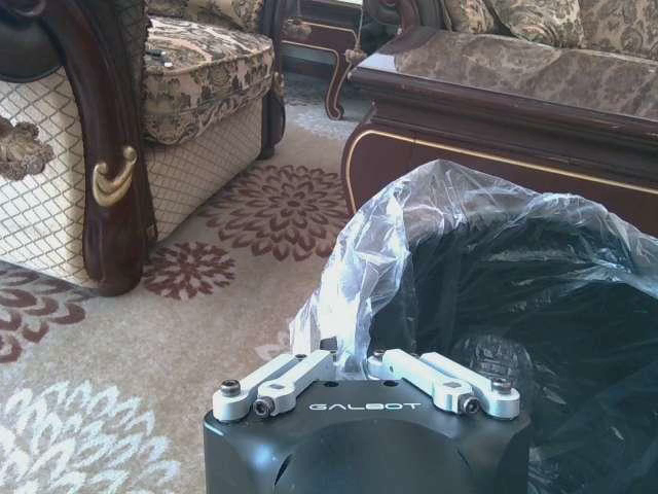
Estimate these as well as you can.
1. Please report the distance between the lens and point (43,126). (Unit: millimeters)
Roughly 632 mm from the viewpoint.
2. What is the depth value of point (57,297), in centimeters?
Maybe 84.1 cm.
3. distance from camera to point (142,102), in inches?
About 30.1 in from the camera.
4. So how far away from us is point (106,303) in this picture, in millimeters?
Close to 848 mm.
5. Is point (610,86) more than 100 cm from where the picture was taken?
no
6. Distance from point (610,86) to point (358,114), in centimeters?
Looks like 145.2 cm.
